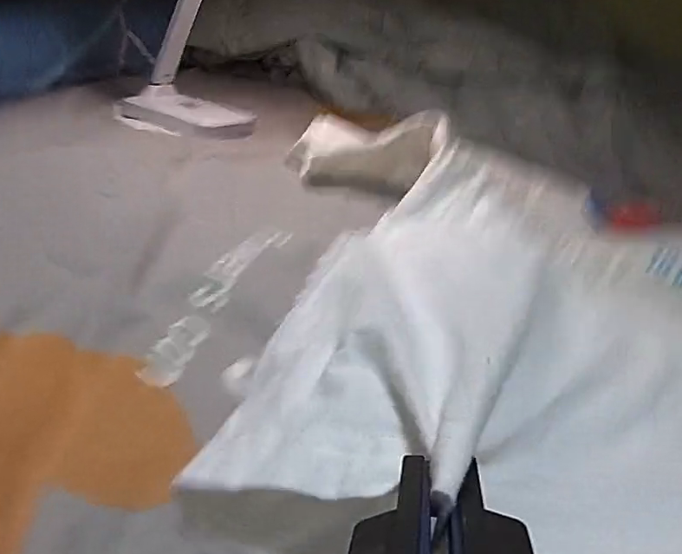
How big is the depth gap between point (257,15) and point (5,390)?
Close to 50.8 cm.
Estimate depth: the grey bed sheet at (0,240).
About 27.1 cm from the camera.
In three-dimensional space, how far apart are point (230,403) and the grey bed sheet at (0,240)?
That's roughly 18.3 cm.
